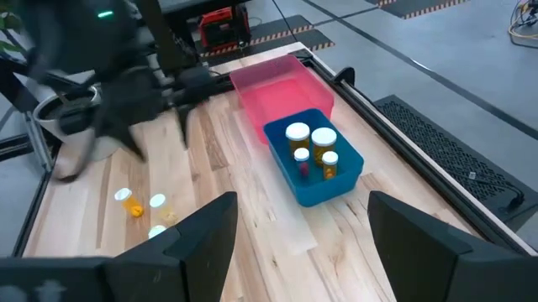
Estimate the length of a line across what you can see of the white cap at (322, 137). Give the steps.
True size ≈ 4.5 cm
Endpoints: (312, 137), (336, 137)
Size in the image = 336 − 312 = 24 px
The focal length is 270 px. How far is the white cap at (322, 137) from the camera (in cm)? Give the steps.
Distance from the camera = focal length × true size ÷ size in the image = 270 × 4.5 ÷ 24 = 50.6 cm
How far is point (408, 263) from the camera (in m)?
0.074
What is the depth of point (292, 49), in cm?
93.0
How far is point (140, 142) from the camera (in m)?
0.694
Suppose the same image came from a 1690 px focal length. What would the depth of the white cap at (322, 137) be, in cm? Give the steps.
Distance from the camera = focal length × true size ÷ size in the image = 1690 × 4.5 ÷ 24 = 316.9 cm
